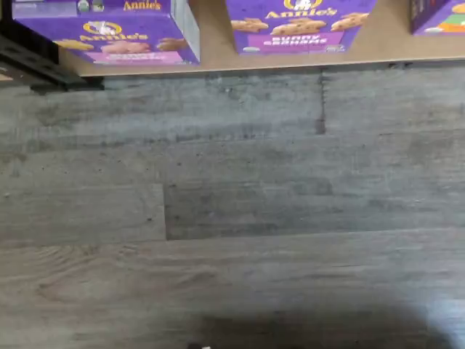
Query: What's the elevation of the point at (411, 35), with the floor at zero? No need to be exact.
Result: About 7 cm.
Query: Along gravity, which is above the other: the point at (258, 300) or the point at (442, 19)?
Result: The point at (442, 19).
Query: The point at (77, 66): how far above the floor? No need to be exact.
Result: About 8 cm.
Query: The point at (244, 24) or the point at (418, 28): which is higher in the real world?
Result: The point at (244, 24).
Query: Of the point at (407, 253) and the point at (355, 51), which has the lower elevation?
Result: The point at (407, 253).
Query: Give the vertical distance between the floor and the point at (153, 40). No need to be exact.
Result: About 20 cm.
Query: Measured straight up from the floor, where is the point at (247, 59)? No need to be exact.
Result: About 7 cm.
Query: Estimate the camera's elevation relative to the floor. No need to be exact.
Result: About 64 cm.
